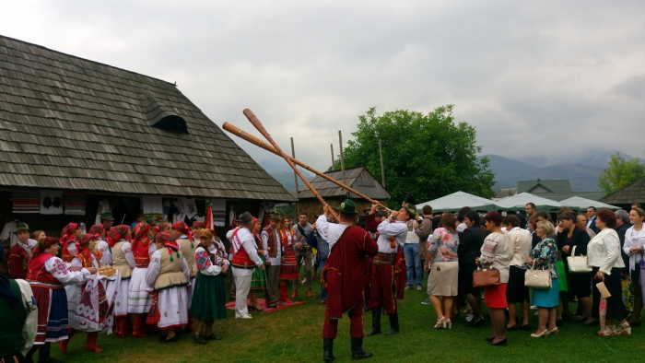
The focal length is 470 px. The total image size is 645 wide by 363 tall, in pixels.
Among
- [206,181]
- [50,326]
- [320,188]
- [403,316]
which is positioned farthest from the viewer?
[320,188]

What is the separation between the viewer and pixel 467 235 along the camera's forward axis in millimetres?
7477

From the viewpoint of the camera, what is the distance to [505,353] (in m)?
5.95

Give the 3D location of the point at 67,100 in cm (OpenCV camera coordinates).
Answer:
(-641, -203, 1177)

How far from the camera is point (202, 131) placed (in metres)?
14.7

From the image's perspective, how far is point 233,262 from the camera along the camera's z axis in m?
8.43

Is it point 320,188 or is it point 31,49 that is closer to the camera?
point 31,49

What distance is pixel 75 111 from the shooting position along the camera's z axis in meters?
11.6

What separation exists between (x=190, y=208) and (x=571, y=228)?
8.83 m

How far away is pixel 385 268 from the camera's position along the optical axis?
22.6 feet

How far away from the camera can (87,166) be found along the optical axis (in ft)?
33.4

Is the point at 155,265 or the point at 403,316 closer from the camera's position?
the point at 155,265

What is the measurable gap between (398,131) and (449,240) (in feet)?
111

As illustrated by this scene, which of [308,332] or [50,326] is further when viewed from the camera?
[308,332]

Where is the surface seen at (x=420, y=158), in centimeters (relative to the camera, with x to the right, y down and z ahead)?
(785, -188, 3744)

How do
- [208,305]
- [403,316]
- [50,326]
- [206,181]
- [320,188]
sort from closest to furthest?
1. [50,326]
2. [208,305]
3. [403,316]
4. [206,181]
5. [320,188]

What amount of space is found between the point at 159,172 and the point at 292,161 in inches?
163

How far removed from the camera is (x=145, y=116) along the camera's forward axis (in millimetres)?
13531

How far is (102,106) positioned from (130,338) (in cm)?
743

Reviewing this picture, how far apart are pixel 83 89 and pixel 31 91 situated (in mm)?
1607

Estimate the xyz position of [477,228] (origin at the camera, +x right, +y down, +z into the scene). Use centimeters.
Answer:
(246, 75, 741)

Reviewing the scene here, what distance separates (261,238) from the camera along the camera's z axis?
31.9ft

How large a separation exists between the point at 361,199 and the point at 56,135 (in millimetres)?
14983
